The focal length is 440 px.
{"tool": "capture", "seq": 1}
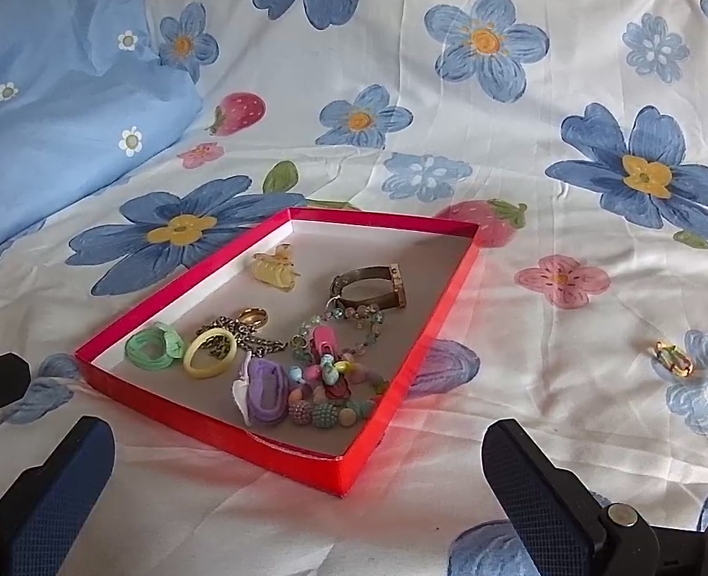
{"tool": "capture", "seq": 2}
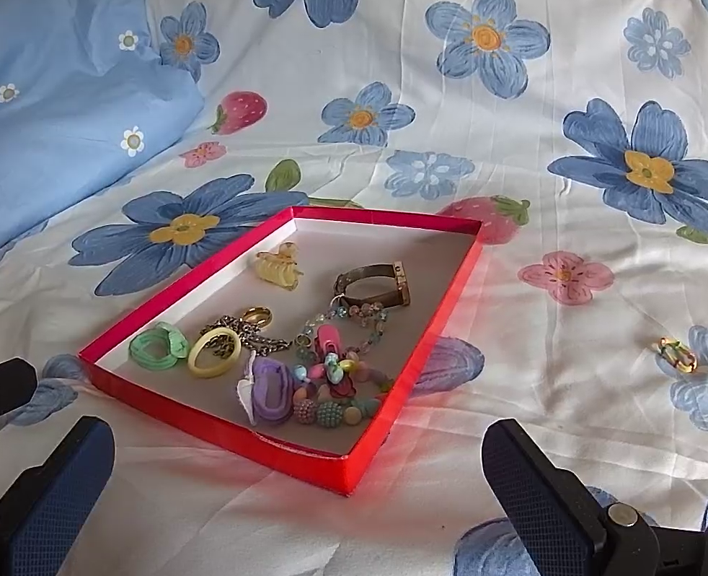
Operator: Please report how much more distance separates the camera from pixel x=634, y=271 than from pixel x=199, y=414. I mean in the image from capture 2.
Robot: about 12 centimetres
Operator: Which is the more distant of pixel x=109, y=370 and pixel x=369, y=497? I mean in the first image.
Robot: pixel x=109, y=370
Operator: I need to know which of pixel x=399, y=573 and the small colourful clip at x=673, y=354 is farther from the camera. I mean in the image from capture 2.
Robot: the small colourful clip at x=673, y=354
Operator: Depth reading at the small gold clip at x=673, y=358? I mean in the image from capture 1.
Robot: about 25 centimetres
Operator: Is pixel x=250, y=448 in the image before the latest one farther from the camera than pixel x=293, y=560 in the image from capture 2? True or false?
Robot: true
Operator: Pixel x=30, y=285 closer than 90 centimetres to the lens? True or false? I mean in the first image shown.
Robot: true
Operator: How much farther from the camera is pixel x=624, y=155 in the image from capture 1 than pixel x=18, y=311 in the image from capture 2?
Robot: 16 centimetres
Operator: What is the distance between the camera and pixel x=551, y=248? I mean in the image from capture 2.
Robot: about 38 centimetres
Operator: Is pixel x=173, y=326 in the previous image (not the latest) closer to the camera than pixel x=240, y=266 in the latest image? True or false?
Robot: true
